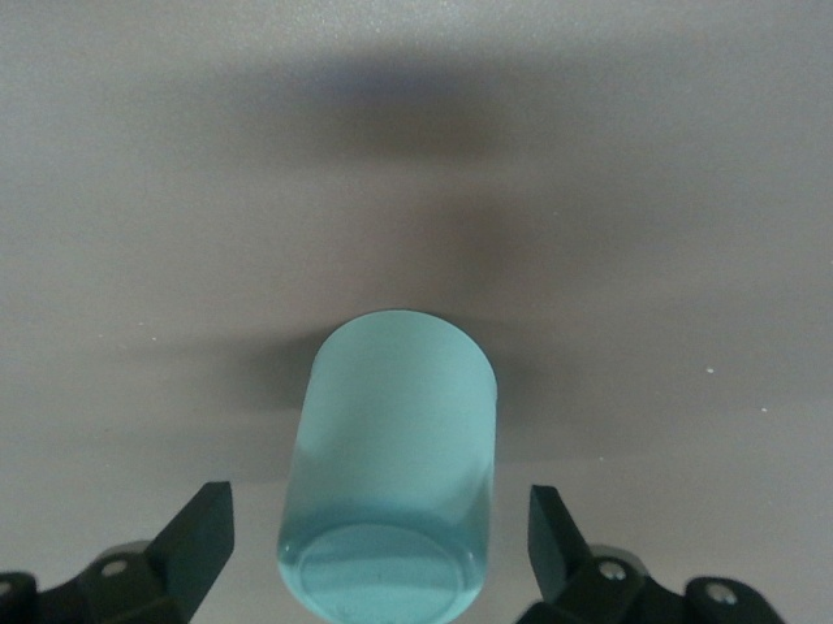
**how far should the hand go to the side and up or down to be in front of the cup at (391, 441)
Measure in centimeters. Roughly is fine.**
right 0 cm and up 3 cm

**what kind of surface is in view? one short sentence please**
it's a plain, smooth greyish surface with a few tiny white specks.

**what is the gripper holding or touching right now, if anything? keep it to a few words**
nothing, it looks empty

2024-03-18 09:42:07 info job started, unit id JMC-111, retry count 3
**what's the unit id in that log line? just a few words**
JMC-111

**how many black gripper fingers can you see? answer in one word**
two

